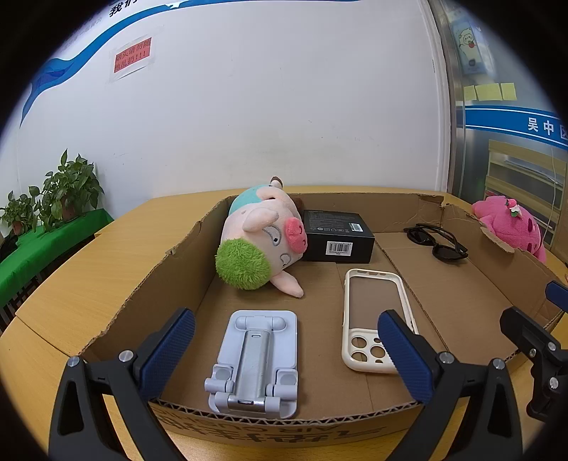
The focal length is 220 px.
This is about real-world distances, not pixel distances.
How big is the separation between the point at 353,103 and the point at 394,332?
844mm

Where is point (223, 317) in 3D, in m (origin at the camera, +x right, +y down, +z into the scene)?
(-0.065, 0.074, 0.213)

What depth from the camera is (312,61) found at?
23.17 inches

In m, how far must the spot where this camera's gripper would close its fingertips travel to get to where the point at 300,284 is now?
0.131

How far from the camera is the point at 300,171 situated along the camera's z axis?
79.4 cm

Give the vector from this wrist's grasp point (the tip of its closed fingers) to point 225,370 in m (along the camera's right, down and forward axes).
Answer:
(-0.044, 0.058, 0.009)

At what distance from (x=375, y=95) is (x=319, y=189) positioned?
17.97 inches

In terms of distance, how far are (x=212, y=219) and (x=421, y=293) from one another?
11.29 inches

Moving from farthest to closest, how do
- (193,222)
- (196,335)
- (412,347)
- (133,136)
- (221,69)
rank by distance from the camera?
(133,136)
(221,69)
(193,222)
(196,335)
(412,347)

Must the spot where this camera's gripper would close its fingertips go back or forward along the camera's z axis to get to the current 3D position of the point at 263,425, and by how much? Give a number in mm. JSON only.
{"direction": "back", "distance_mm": 70}

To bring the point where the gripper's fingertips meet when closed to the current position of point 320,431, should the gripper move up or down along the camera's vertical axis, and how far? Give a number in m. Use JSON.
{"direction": "down", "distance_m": 0.040}

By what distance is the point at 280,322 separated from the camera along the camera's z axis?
18.0 centimetres

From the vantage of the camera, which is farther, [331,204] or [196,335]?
[331,204]

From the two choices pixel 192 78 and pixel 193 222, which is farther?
pixel 192 78

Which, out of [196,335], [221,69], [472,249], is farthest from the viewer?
[221,69]

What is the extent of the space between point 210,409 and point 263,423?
9.3 cm

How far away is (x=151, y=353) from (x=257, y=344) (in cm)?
10.3

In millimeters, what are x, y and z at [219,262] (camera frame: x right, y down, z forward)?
(-67, 17, 217)

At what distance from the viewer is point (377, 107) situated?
26.20 inches

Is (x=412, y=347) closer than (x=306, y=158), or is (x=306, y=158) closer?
(x=412, y=347)

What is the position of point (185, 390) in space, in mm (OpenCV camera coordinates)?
(-80, 116, 133)

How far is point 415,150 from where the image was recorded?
0.734 metres

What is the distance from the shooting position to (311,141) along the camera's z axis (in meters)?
0.741

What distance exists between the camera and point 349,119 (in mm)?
696

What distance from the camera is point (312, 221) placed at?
0.318 metres

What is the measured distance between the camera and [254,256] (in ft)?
0.698

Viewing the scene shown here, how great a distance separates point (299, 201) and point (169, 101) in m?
0.758
